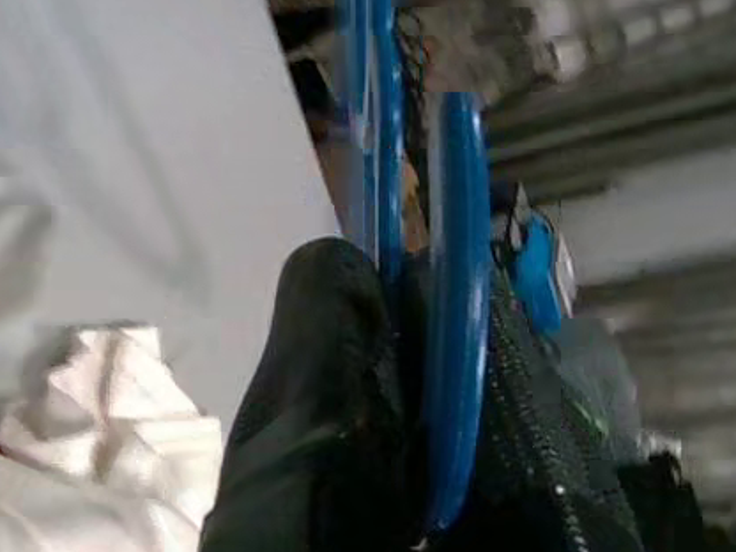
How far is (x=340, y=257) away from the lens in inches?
3.10

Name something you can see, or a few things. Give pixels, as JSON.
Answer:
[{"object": "thin blue hanger", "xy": [370, 20]}]

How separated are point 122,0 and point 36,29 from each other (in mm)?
78

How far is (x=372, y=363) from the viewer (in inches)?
2.62

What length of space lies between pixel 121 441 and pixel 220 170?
19.4 centimetres

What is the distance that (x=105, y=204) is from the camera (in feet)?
1.004

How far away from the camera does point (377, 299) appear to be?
7.6 cm

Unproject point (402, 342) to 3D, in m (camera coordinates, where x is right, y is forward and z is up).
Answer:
(0.004, 0.079, -0.007)

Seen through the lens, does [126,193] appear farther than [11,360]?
Yes

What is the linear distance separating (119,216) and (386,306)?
26.0 cm

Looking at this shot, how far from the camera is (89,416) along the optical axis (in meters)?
0.254

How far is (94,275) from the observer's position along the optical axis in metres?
0.289

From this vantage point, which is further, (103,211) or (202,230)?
(202,230)

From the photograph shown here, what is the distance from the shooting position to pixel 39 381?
0.807 ft

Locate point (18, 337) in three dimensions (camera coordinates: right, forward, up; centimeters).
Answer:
(-12.0, 24.0, -2.1)

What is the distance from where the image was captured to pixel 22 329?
24.2cm
